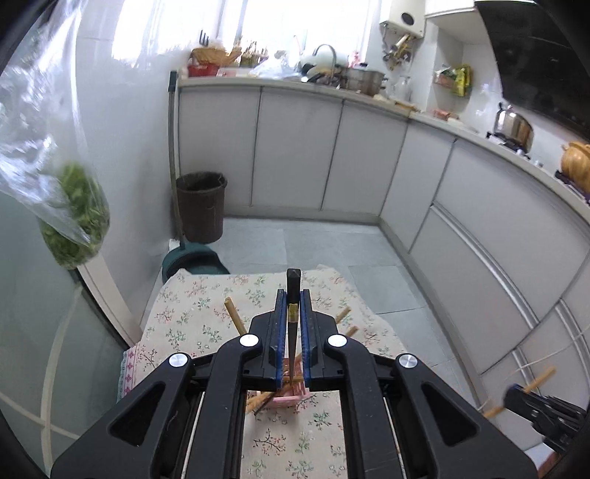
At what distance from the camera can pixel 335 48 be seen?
105.9 centimetres

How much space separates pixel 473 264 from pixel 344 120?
88.9 cm

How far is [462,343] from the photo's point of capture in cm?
65.7

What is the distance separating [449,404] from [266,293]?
20.27 inches

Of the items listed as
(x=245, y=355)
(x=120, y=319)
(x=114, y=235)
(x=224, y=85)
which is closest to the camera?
(x=245, y=355)

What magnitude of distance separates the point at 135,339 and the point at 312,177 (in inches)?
42.70

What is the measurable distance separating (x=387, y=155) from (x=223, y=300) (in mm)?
1133

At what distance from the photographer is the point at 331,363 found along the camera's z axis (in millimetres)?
74

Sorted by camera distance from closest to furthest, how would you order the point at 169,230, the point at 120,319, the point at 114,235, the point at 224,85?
the point at 120,319, the point at 114,235, the point at 224,85, the point at 169,230

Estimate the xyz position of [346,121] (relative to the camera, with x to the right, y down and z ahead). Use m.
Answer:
(0.261, -0.607, 1.015)

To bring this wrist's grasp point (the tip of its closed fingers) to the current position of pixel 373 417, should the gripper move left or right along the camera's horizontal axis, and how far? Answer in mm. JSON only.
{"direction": "right", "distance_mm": 21}

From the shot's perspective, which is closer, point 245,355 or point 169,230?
point 245,355

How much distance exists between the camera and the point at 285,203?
127.3 cm

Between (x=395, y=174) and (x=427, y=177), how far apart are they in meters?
0.290

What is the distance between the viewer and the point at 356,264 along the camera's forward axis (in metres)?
1.117

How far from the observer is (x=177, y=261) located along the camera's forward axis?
823 mm

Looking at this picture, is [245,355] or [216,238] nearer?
[245,355]

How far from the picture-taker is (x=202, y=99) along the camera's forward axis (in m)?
0.855

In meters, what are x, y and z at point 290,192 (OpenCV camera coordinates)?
(-0.024, -0.266, 1.236)

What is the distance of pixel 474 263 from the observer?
2.171 feet

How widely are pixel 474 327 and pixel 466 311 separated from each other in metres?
0.078

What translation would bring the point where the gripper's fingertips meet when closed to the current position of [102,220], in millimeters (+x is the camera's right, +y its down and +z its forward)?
(-204, -57, 46)

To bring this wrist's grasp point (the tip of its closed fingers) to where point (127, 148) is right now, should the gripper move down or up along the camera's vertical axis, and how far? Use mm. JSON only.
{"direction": "up", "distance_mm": 320}

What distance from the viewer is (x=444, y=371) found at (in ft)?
2.102

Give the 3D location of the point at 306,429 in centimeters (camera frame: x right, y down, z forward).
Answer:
(2.1, 33.4, 30.0)

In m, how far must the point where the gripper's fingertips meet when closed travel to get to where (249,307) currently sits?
0.402

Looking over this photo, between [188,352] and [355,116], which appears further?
[355,116]
